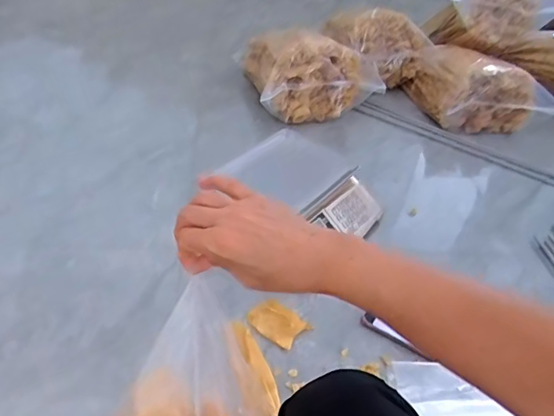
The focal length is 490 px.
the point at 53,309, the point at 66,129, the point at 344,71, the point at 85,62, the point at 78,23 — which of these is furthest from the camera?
the point at 78,23

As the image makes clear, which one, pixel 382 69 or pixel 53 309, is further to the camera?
pixel 382 69

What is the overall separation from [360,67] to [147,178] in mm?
714

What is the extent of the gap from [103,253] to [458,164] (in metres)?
1.091

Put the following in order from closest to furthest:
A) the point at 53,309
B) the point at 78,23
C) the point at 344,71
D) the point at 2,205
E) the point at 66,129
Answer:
the point at 53,309, the point at 2,205, the point at 66,129, the point at 344,71, the point at 78,23

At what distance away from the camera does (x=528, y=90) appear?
1.545 meters

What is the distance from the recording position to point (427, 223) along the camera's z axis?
1258mm

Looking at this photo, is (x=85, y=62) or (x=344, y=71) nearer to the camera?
(x=344, y=71)

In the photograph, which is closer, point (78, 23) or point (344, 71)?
point (344, 71)

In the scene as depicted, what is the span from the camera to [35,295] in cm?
93.8

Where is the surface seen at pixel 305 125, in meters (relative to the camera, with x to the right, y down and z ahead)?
(0.090, -0.261, 1.546)

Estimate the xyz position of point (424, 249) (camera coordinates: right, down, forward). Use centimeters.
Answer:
(37.5, 10.6, 124.2)

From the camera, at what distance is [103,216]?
1119 mm

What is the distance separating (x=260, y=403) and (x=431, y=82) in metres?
1.213

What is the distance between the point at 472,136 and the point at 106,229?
3.788ft

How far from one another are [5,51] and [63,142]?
1.063 metres

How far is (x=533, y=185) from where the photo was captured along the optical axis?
1.357 m

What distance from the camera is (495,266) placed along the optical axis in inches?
46.09

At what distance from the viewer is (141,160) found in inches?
49.17

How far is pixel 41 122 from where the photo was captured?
1.324 meters

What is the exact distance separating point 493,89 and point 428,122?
0.226 metres

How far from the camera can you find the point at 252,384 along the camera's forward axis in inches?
33.58

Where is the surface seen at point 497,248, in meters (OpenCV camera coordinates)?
(0.537, 0.099, 1.196)
